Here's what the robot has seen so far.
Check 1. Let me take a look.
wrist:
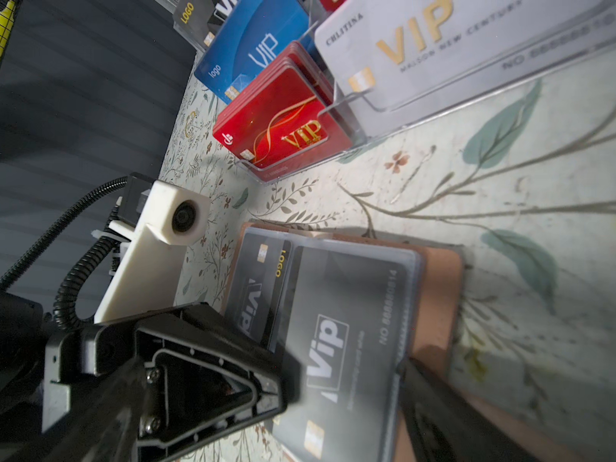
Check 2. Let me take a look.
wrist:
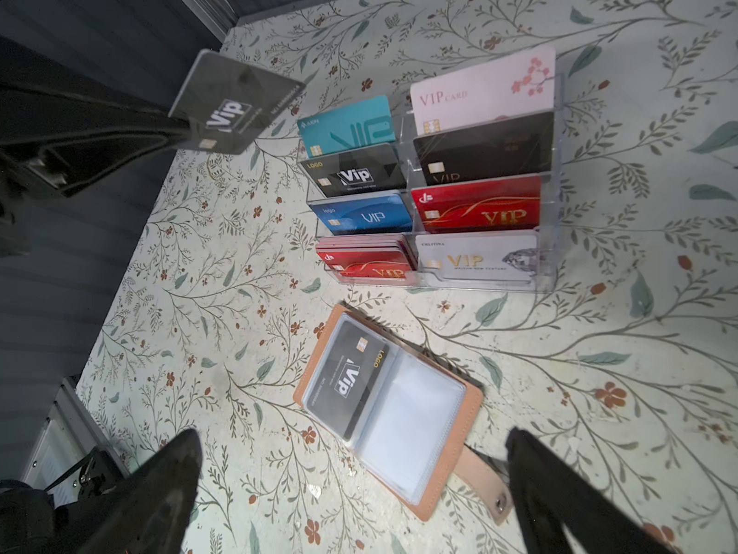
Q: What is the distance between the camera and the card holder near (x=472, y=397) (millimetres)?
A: 250
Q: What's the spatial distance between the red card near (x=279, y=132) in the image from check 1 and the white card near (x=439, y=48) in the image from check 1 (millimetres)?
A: 87
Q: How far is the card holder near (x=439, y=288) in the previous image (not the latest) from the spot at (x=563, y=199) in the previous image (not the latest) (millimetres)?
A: 43
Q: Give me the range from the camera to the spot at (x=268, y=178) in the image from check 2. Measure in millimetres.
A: 435
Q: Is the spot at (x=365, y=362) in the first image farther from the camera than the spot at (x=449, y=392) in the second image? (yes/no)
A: no
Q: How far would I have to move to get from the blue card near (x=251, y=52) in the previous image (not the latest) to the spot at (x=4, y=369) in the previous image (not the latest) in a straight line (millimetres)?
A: 224
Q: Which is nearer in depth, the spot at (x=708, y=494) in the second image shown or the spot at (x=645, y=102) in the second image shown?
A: spot at (x=708, y=494) in the second image shown
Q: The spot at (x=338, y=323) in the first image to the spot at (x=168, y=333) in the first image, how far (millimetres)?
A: 83
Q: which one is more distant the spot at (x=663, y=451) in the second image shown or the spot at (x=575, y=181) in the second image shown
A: spot at (x=575, y=181) in the second image shown
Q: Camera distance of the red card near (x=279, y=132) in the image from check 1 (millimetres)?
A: 159
